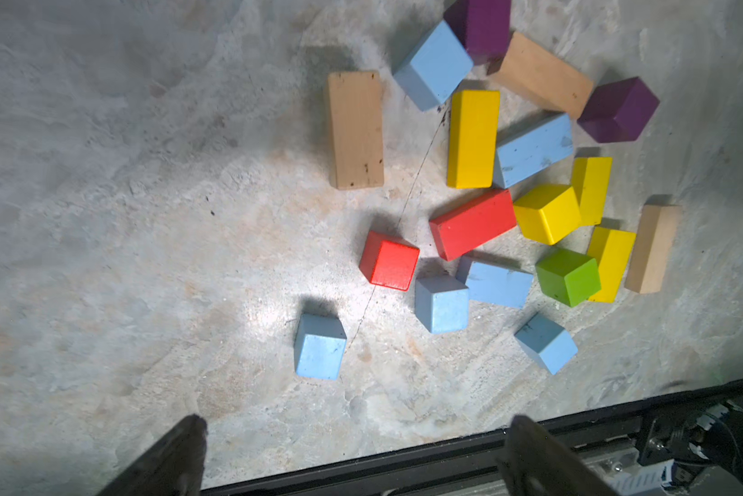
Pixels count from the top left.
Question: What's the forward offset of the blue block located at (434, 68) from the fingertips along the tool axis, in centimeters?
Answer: 14.2 cm

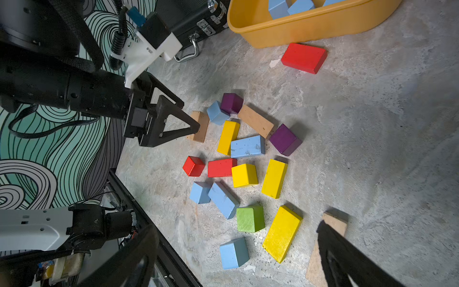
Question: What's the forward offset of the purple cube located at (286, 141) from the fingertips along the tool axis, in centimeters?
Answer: 13.5 cm

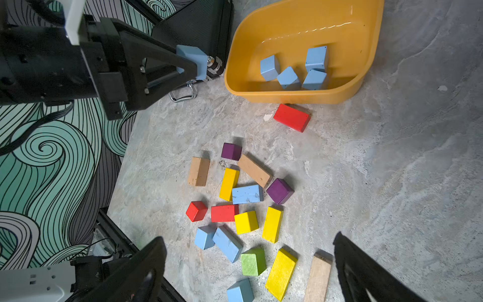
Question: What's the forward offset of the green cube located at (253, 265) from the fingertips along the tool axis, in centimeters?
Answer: 10.4 cm

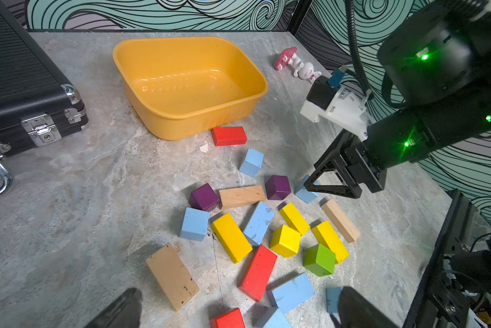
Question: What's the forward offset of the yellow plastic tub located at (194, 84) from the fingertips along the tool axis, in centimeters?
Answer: 38.4 cm

